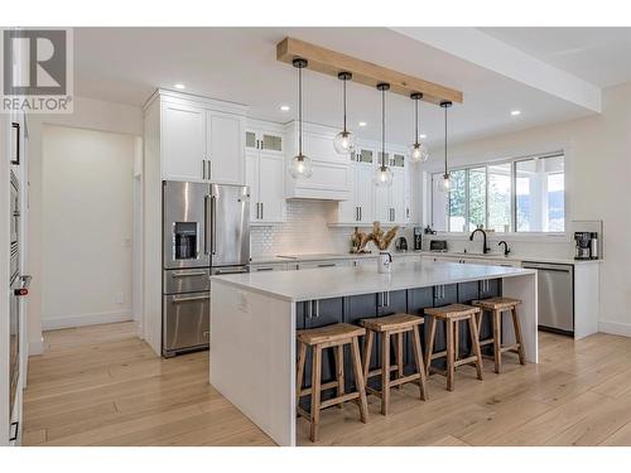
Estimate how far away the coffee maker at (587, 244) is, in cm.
475.8
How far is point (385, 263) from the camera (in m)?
3.38
